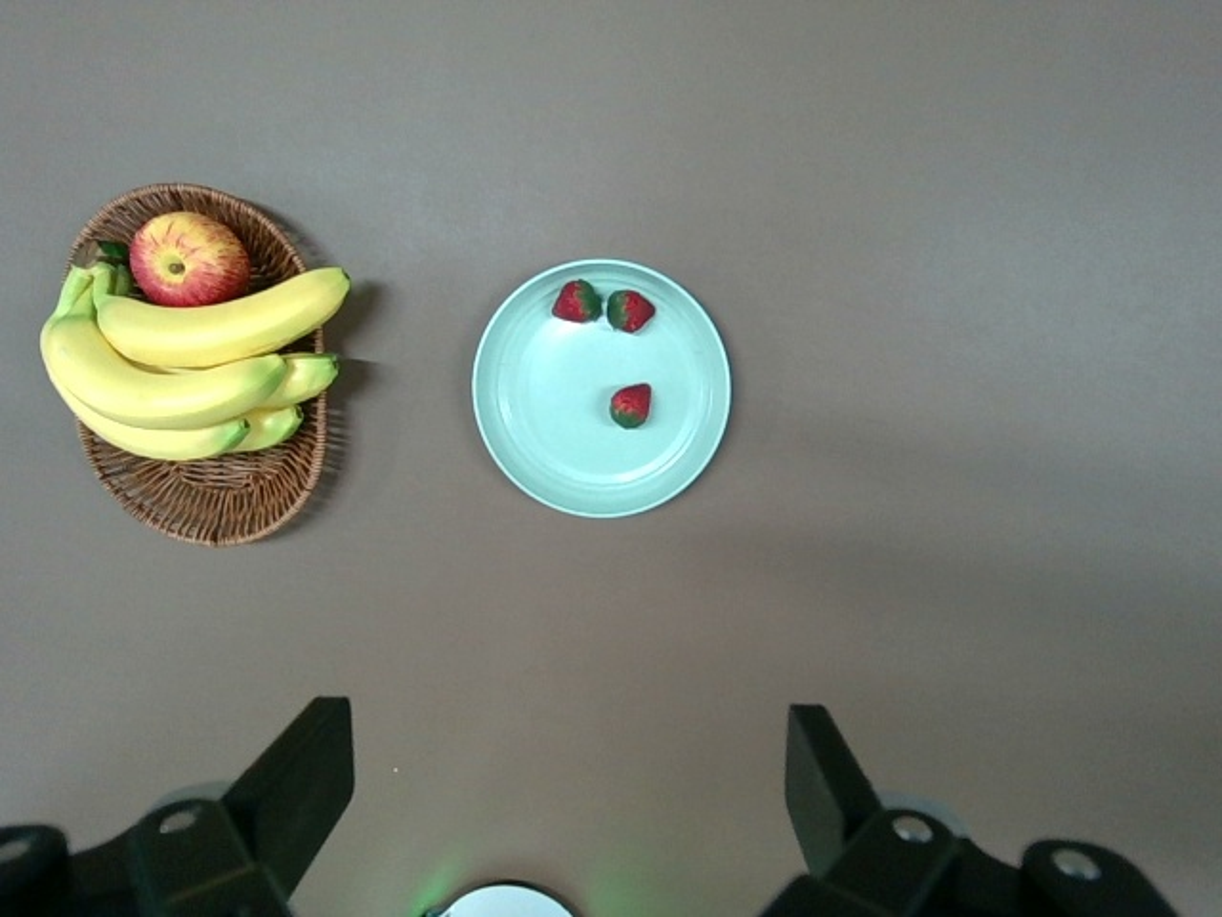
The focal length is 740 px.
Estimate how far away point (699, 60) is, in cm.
53.8
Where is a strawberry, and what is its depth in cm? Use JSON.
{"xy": [631, 402], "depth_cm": 55.7}
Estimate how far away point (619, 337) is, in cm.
58.1
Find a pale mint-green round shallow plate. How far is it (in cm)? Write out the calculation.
Pixel: (548, 373)
Edges: (474, 388), (730, 388)
Size in pixels = 730 - 474 = 256 px
Actual size: about 19.7 cm
Distance from the camera = focal length * actual size / size in pixels = 740 * 19.7 / 256 = 56.9 cm
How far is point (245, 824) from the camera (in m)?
0.11
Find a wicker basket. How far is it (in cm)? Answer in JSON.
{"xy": [218, 501], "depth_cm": 61.6}
